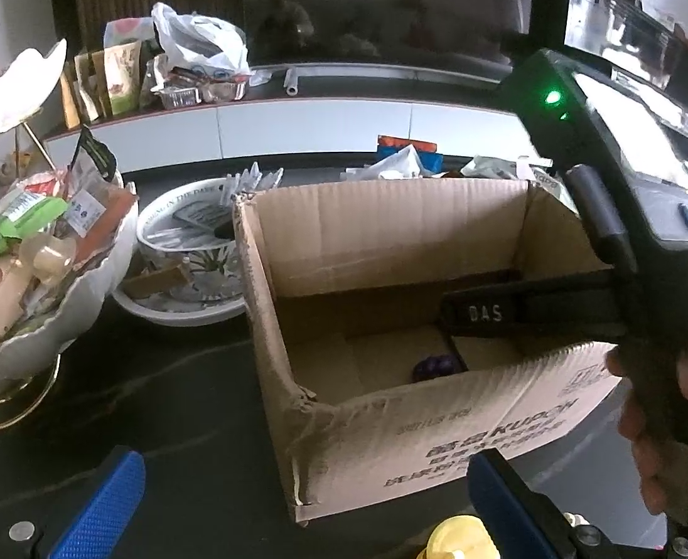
<question>Estimate the true distance between the spot at pixel [470, 42] and the spot at pixel [209, 511]. Give it in m.</question>
<answer>About 1.8 meters, straight-line.</answer>
<question>What is the distance between the camera and the spot at pixel [150, 79], in m?</question>
<answer>Its depth is about 1.1 meters.</answer>
<question>Can you measure the spot at pixel [150, 79] to the spot at pixel [357, 111], in m?</question>
<answer>It comes to 0.7 meters.</answer>
<question>I'm checking: the spot at pixel [470, 42] further than 0.7 meters from the camera? (Y/N)</question>
<answer>Y</answer>
<question>Need to know the nearer one: the spot at pixel [118, 500] or the spot at pixel [357, 111].</question>
<answer>The spot at pixel [118, 500], it seems.</answer>
